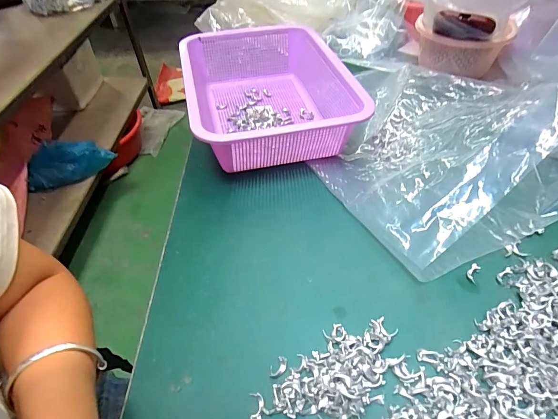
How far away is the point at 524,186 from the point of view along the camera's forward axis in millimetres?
429

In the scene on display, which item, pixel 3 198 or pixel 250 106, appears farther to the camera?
pixel 250 106

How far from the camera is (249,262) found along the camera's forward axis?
0.367 meters

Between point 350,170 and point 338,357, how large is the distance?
9.38 inches

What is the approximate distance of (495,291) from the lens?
343 millimetres

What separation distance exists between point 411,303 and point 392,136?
0.245 meters

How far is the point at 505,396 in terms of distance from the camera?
27.2 cm

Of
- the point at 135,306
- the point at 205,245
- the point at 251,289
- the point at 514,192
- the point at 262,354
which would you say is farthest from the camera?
the point at 135,306

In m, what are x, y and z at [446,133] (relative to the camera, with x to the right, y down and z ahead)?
(0.193, -0.088, 0.410)

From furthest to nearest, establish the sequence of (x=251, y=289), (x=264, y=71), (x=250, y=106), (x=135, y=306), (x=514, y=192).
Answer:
1. (x=135, y=306)
2. (x=264, y=71)
3. (x=250, y=106)
4. (x=514, y=192)
5. (x=251, y=289)

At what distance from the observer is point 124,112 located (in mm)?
1505

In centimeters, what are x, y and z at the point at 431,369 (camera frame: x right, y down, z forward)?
(12.5, 13.1, 29.2)

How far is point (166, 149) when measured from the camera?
1.567m

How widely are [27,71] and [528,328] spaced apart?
1.117m

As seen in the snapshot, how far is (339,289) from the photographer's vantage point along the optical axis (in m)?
0.345

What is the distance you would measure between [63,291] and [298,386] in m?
0.217

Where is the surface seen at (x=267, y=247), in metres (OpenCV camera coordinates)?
(-0.013, 0.041, 0.379)

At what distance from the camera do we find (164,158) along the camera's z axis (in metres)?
1.560

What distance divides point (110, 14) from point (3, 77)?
1430 millimetres

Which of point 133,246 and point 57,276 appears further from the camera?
point 133,246

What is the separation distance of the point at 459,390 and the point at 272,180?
0.957ft

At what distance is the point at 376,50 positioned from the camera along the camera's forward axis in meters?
0.655

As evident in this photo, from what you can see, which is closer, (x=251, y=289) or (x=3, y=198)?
(x=3, y=198)
